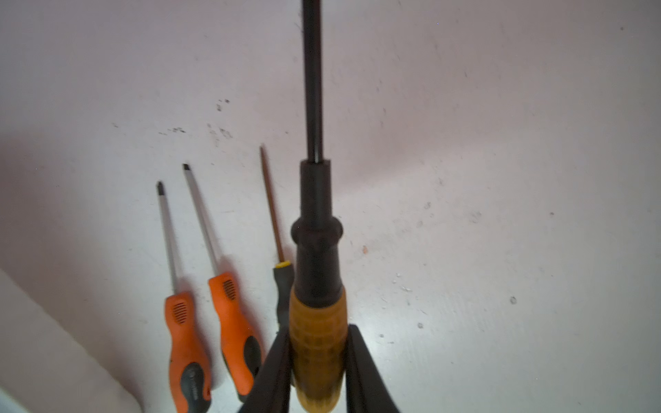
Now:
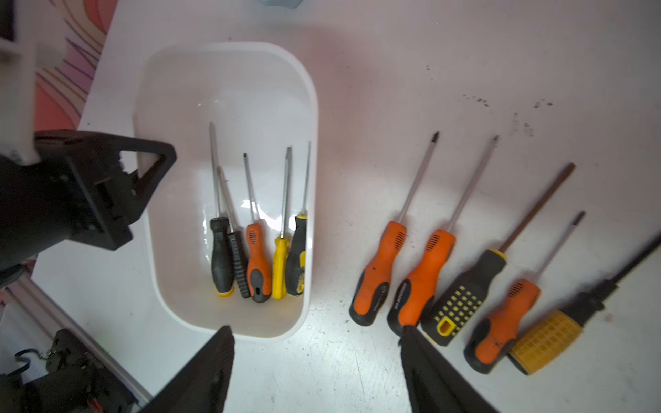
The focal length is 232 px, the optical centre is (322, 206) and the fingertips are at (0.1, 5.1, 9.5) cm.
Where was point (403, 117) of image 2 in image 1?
[122, 185]
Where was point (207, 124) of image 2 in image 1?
out of view
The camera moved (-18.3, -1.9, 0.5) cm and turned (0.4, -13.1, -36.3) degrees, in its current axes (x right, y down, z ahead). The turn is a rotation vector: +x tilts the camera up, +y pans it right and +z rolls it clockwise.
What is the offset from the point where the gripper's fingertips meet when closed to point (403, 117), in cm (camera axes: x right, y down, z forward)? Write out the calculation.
Same point in image 1: (122, 185)
Lens distortion: small
Corrected for the turn = (122, 185) rotated by (-0.4, 13.1, 36.3) degrees = (239, 105)
Shift in x = 239 - 403 = -164 px
Pixels from centre = 239 - 322 = -83 px
Depth = (focal length × move right - pixels from centre × move ahead) / shift = (232 × (-18.3) - (-83) × 0.5) / (-164) = (-4245.6 - (-41.5)) / (-164) = -4204.1 / (-164) = 25.6 cm
Right of the camera ≈ 9.0 cm
Down from the camera ≈ -9.2 cm
Offset = (right, down, depth) - fingertips = (9.0, -9.2, 25.6) - (0.1, 5.1, 9.5) = (8.9, -14.3, 16.1) cm
Between the fingers? no
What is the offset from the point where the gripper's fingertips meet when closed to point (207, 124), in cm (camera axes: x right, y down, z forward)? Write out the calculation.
Same point in image 1: out of view, so can't triangulate
Depth ≈ 27.7 cm
Right of the camera ≈ -13.8 cm
Down from the camera ≈ -9.1 cm
Offset = (right, down, depth) - fingertips = (-13.8, -9.1, 27.7) - (0.1, 5.1, 9.5) = (-13.9, -14.2, 18.2) cm
Between the fingers? no
